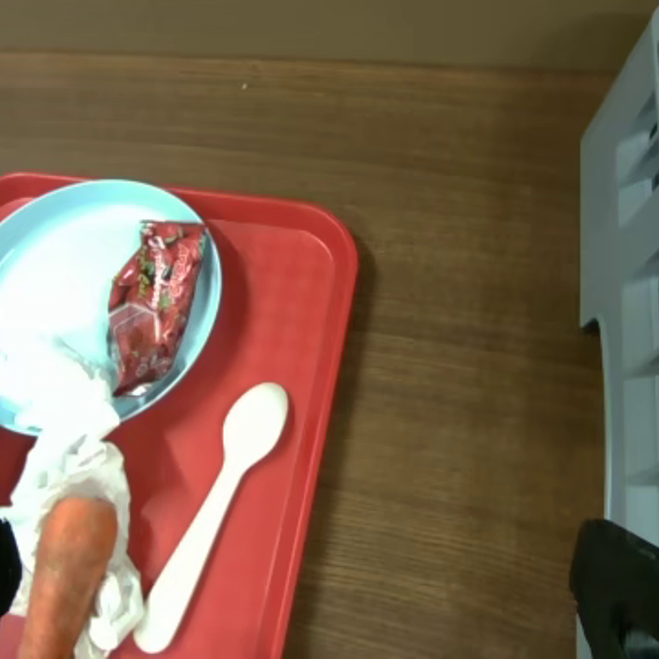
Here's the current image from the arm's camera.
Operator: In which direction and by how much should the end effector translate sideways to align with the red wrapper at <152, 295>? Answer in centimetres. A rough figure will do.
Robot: Left by 9 centimetres.
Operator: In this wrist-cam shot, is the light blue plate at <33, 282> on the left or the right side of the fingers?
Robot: Left.
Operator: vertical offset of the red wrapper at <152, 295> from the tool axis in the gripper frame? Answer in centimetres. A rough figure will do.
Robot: Down by 7 centimetres.
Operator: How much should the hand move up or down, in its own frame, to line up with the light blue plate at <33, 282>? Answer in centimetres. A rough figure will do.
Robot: Down by 7 centimetres.
